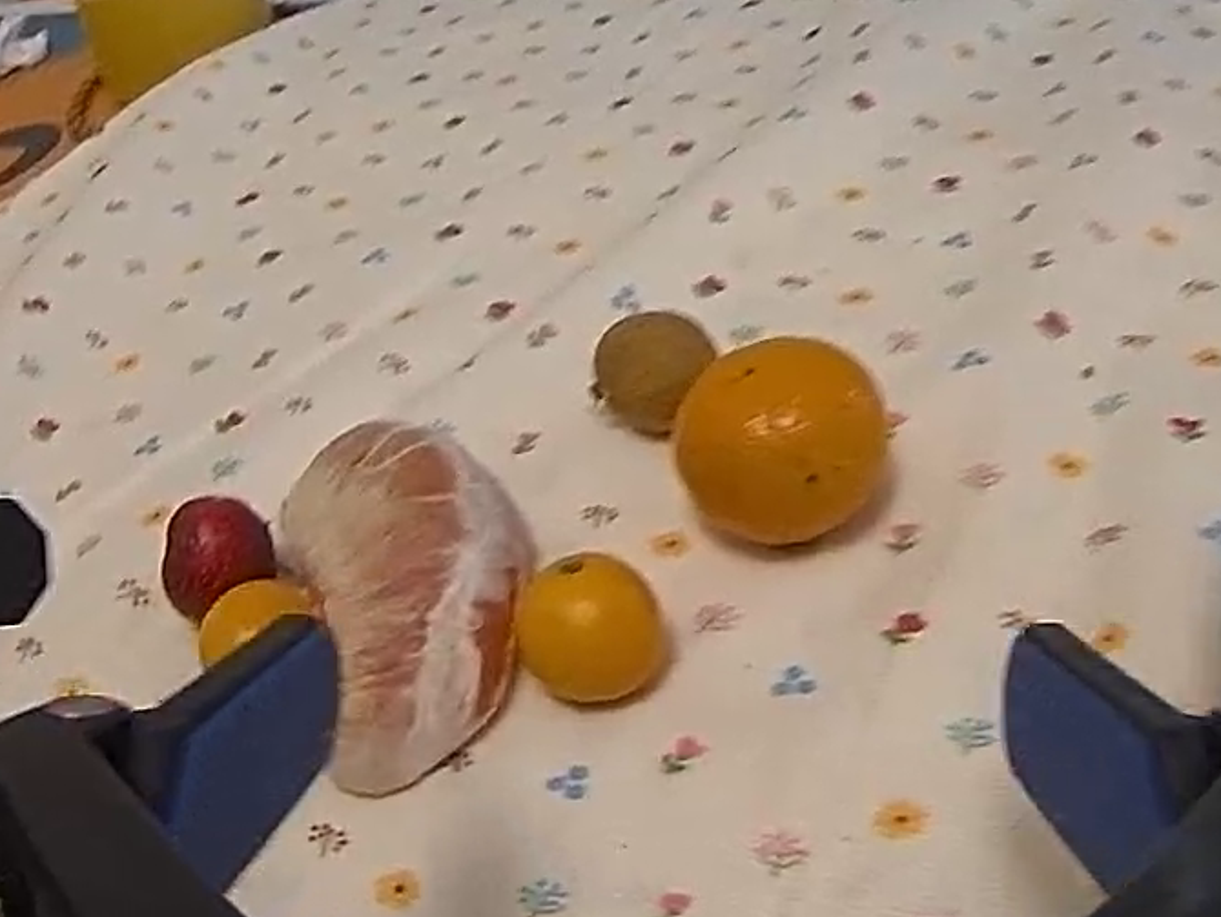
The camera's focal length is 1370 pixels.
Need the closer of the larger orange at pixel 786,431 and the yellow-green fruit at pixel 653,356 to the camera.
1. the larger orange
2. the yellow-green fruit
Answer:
1
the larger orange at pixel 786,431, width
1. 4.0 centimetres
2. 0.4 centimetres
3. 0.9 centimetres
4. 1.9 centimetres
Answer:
1
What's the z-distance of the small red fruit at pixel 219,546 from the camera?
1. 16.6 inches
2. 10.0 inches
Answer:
2
